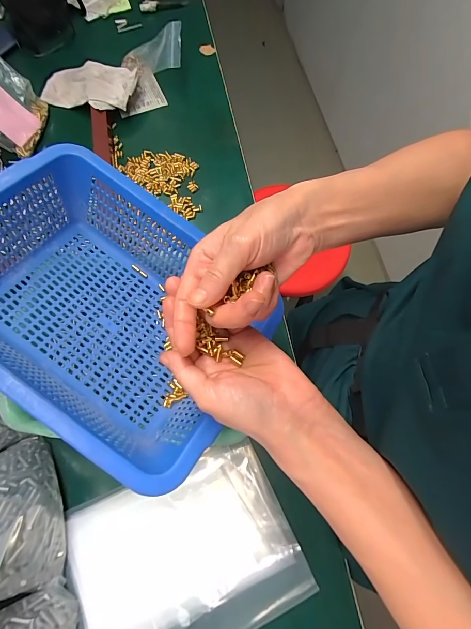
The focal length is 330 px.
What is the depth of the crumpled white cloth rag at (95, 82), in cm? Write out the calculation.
Opposite edges: (45, 83), (135, 88)
Actual size: about 16.8 cm
Size in pixels = sqrt((135 - 45)^2 + (88 - 83)^2) = 90 px
Depth = focal length * actual size / size in pixels = 330 * 16.8 / 90 = 61.6 cm
